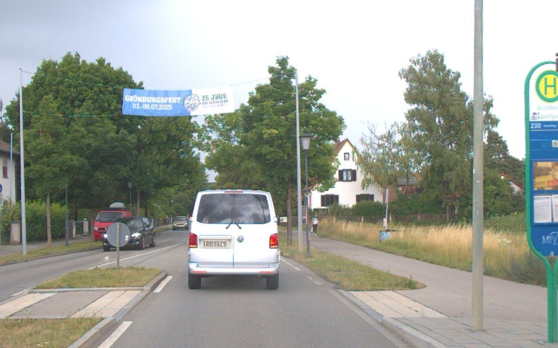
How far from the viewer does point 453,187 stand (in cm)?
7521

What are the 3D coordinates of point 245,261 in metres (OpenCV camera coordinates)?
(-0.63, 1.60, 14.28)

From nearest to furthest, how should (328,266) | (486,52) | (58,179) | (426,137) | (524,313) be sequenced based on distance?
(486,52)
(524,313)
(328,266)
(58,179)
(426,137)

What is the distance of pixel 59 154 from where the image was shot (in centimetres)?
3253

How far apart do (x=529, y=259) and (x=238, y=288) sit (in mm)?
7616

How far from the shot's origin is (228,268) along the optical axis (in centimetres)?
1431

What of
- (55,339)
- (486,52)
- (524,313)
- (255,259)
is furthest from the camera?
(255,259)

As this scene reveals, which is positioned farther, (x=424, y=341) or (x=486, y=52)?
(x=486, y=52)

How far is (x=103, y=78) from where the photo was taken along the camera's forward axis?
5566cm

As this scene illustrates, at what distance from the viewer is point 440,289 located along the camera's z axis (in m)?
15.4

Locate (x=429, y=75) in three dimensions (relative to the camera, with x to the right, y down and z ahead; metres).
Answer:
(15.25, -9.57, 77.98)

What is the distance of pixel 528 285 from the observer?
1687 cm

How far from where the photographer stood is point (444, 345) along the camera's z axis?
7905 millimetres

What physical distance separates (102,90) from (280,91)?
79.3 ft

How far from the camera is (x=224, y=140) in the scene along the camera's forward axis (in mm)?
45690

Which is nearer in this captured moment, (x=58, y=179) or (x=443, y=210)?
(x=58, y=179)

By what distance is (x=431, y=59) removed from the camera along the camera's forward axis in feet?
262

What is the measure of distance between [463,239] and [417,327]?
15.9m

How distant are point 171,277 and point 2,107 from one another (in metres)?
45.9

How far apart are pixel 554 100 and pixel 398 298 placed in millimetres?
5939

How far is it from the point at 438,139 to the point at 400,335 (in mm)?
71335

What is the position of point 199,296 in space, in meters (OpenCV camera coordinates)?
(-1.48, 2.19, 14.00)

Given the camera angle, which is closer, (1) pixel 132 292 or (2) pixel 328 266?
(1) pixel 132 292
